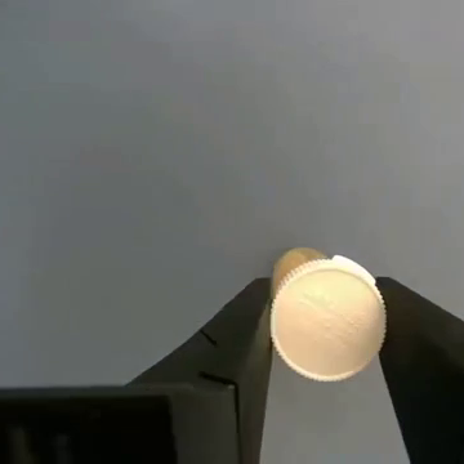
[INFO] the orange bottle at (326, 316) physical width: 2.5 cm
